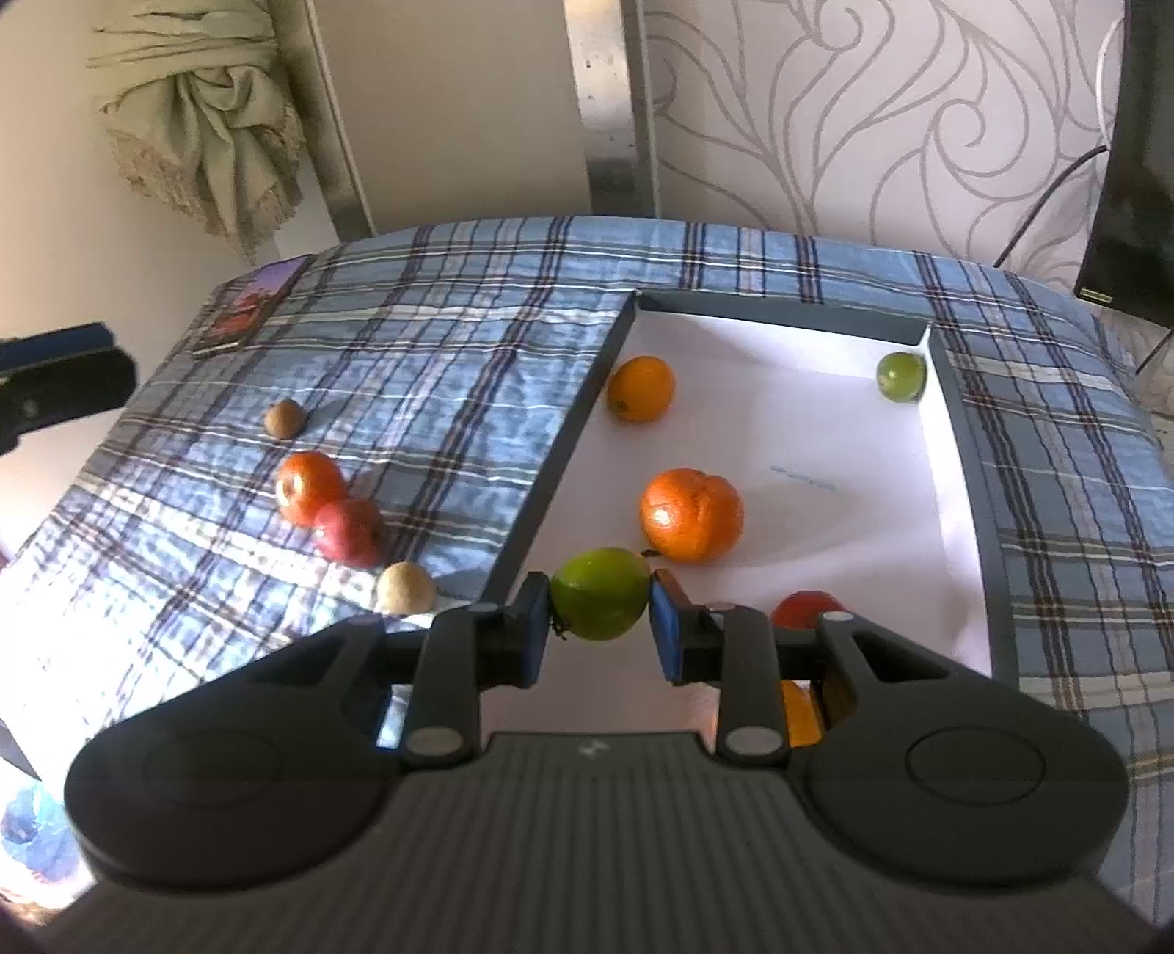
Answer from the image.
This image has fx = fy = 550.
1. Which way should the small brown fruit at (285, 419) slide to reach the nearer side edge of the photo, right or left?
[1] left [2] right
[1] left
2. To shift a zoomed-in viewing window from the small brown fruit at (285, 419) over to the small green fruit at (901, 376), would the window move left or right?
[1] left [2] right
[2] right
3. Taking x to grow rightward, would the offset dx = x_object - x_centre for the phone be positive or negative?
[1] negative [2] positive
[1] negative
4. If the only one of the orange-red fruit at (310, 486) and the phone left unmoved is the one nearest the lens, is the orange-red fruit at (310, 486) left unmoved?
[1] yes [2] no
[1] yes
